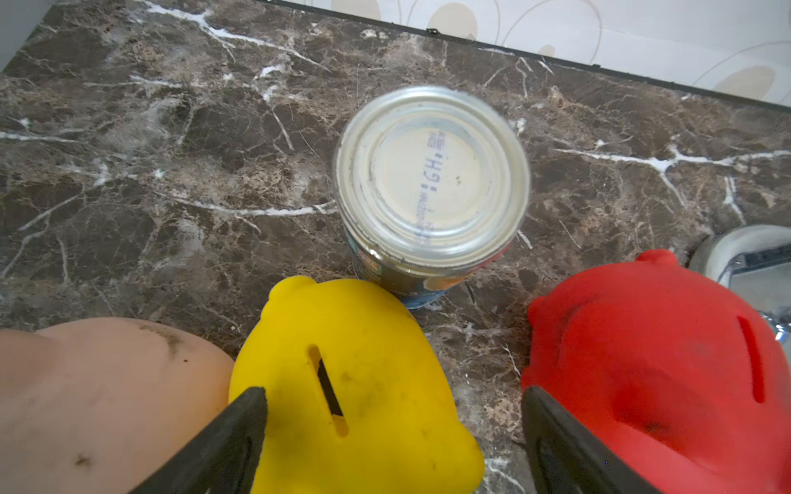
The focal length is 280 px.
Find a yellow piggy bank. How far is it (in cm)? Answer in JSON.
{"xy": [366, 431], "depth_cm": 9.6}
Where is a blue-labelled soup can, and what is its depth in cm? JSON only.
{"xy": [432, 170], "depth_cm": 11.8}
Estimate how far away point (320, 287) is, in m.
0.13
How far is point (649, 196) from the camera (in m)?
0.25
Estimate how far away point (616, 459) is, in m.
0.07
